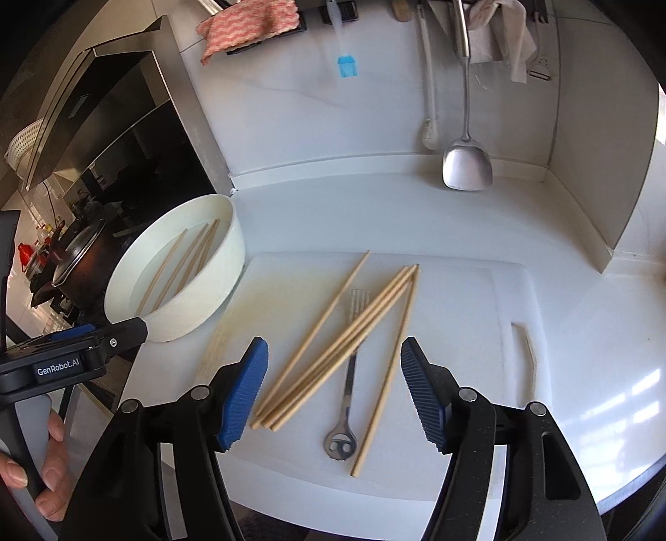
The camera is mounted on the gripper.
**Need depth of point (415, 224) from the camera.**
36.6 centimeters

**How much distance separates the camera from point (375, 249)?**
34.6 centimeters

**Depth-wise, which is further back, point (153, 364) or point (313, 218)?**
point (313, 218)

